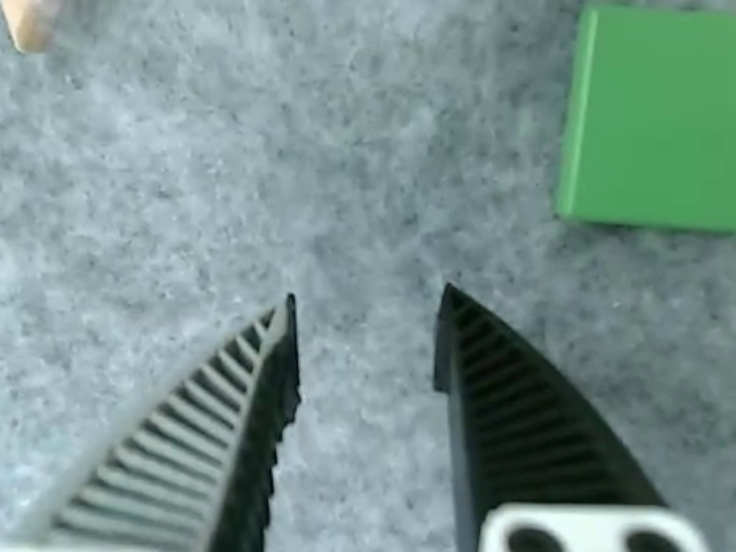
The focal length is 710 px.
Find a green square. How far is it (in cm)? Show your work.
Pixel: (683, 112)
Endpoints: (675, 226), (692, 12)
Apparent span = √((692 - 675)² + (226 - 12)²) = 215 px
Actual span ≈ 3.5 cm
Distance from the camera = focal length · actual span / apparent span = 710 · 3.5 / 215 = 11.6 cm
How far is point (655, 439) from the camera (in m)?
0.136
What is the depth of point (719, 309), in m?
0.130
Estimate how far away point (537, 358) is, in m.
0.108
